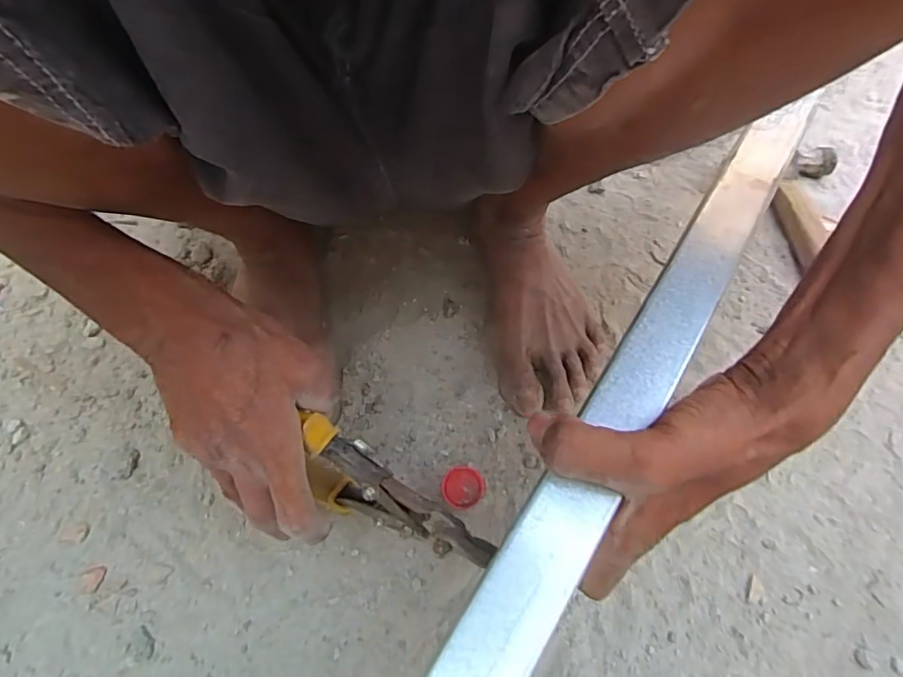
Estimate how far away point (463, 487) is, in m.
0.393
